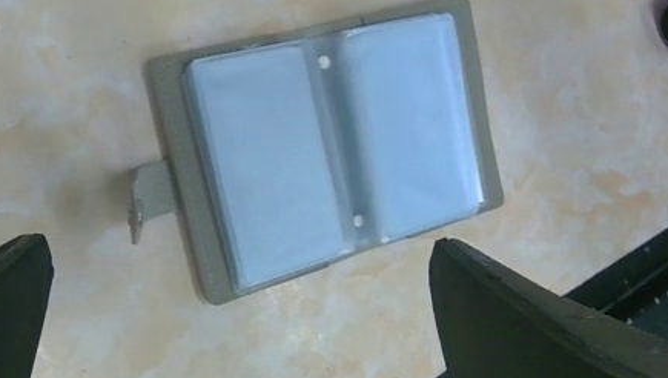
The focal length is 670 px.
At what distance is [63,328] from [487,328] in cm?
18.4

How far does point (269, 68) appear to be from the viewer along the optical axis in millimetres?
277

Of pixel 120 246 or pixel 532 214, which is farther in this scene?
pixel 532 214

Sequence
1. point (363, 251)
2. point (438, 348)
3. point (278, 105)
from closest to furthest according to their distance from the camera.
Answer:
point (278, 105)
point (363, 251)
point (438, 348)

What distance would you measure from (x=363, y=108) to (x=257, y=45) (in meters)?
0.055

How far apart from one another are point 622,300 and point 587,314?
33.5 centimetres

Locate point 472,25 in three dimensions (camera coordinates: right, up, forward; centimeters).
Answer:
(6.7, 8.1, 34.1)

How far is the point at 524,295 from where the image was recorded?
111 millimetres

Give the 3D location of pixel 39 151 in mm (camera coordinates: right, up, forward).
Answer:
(-112, 14, 239)

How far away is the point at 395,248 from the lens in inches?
12.77

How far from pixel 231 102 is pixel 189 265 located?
0.070 metres

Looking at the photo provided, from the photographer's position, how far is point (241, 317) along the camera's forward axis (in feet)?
0.933

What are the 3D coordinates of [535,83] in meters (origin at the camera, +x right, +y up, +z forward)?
(0.104, 0.056, 0.366)

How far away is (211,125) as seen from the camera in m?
0.264

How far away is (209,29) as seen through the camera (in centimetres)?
27.4

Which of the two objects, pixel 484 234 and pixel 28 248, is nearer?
pixel 28 248

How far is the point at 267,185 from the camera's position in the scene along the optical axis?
278 mm

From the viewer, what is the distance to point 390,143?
1.008 ft

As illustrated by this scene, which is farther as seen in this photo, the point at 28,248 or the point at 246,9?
the point at 246,9

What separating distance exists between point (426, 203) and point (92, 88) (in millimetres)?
159

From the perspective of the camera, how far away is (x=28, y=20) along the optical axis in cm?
23.6

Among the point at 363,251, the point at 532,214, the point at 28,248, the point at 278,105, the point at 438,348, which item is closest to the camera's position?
the point at 28,248

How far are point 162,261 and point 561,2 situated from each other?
25.6 cm
